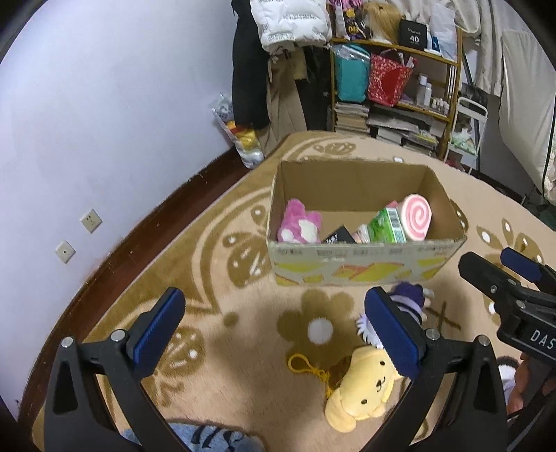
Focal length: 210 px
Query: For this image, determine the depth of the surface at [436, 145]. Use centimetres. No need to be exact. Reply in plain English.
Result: Looking through the camera, the surface at [436, 145] is about 90 cm away.
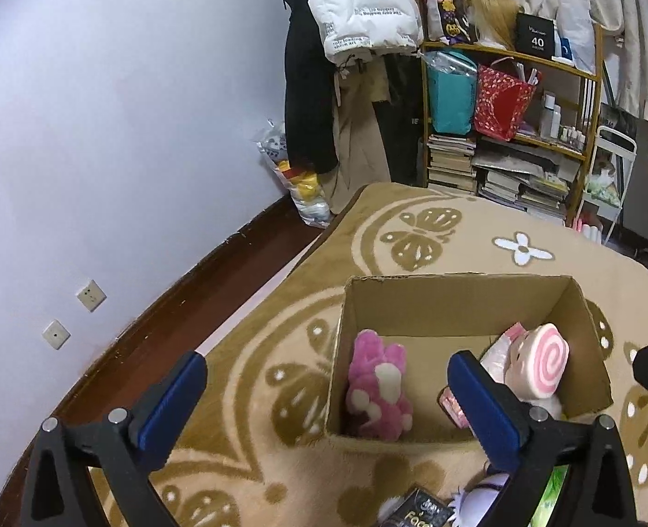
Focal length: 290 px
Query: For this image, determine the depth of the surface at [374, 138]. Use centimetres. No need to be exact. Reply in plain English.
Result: Looking through the camera, the surface at [374, 138] is about 104 cm away.
